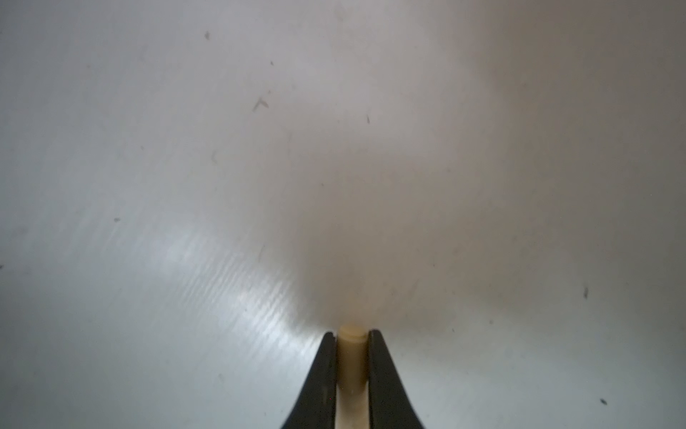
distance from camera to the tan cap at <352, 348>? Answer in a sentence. In this image, the depth of the tan cap at <352, 348> is roughly 0.089 m.
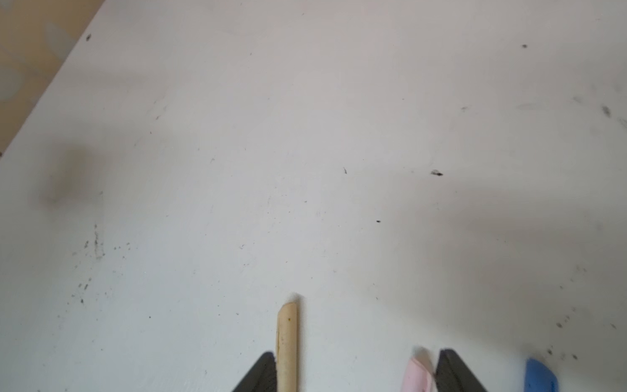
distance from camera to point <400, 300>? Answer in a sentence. In this image, the depth of point <400, 300> is roughly 0.192 m.
